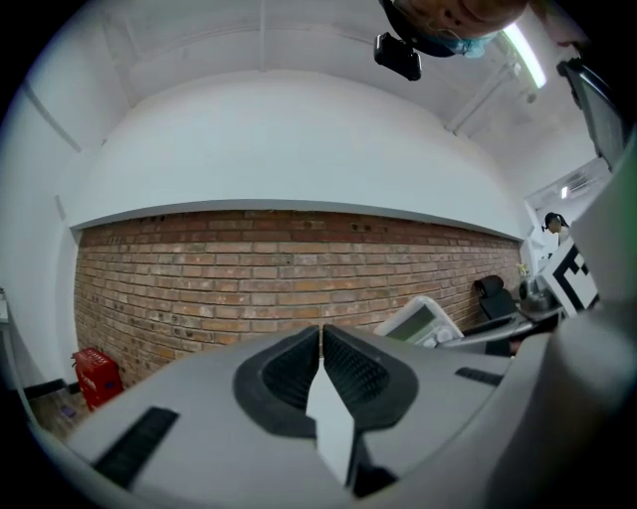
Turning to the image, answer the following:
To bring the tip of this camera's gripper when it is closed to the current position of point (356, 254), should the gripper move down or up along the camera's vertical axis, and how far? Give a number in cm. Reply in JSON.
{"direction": "up", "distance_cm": 5.1}

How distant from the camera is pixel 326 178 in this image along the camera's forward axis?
0.629 m

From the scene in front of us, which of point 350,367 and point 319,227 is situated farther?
point 319,227

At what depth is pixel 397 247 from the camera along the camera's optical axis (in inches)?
30.61

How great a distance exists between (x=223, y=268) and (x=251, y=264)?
0.431 ft

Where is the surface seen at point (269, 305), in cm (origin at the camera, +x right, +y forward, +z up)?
(-21.3, 60.3, -22.3)

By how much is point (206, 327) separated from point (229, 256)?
0.336 m

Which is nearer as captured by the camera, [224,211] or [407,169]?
[224,211]

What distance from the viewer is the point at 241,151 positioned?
59.1 centimetres

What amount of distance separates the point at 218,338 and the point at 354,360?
0.721 m

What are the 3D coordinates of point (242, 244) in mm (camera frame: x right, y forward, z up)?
(-352, 643, 44)

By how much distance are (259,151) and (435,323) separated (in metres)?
0.845

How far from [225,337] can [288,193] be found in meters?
0.671

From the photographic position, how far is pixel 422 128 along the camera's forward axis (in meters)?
0.982

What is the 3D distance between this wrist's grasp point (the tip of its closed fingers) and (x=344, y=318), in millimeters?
595

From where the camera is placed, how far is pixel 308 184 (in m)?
0.606

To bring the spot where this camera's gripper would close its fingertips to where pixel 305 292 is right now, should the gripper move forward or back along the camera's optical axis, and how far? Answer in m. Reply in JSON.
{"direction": "forward", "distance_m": 0.532}

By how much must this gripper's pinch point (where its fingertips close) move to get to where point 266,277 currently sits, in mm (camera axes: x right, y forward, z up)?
(-239, 519, -53)

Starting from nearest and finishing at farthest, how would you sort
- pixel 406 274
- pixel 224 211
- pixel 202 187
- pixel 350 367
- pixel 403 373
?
pixel 403 373 < pixel 350 367 < pixel 202 187 < pixel 224 211 < pixel 406 274

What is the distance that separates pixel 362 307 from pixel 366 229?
1.313 ft

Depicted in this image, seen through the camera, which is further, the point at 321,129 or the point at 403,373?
the point at 321,129

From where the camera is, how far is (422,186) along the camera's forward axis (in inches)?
29.60

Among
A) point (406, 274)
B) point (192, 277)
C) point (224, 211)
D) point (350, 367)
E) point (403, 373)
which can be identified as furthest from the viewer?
point (406, 274)

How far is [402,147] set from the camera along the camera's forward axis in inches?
31.88

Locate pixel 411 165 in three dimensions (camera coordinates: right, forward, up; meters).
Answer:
(0.582, 0.779, 0.557)

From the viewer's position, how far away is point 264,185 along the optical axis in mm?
571

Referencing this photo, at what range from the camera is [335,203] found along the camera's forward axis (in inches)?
24.39
